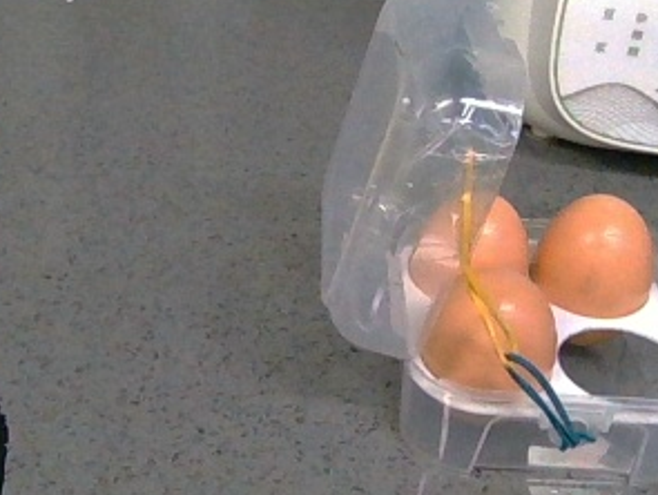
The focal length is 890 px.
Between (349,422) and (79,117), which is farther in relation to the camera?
(79,117)

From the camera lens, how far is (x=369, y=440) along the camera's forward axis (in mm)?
297

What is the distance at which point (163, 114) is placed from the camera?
0.505 meters

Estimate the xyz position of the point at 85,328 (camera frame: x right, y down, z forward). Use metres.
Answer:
(-0.093, 0.031, 0.337)

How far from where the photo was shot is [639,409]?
0.882 feet

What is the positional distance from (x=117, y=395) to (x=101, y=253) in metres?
0.092

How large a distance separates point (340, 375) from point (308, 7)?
440 mm

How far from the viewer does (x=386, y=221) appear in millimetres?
241

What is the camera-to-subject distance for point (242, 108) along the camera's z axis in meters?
0.518

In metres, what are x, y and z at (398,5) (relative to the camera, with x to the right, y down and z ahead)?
(0.019, -0.067, 0.245)

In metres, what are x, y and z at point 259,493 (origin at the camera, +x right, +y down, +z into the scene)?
(-0.022, 0.076, 0.275)

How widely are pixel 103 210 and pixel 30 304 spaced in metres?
0.077

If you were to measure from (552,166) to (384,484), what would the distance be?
259mm

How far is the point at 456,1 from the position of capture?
0.235m

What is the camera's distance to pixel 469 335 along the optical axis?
26.8 cm

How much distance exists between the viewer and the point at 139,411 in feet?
0.987

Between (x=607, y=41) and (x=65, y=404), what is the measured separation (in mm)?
295

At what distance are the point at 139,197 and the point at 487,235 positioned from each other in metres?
0.190

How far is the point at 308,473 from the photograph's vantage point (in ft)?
0.926
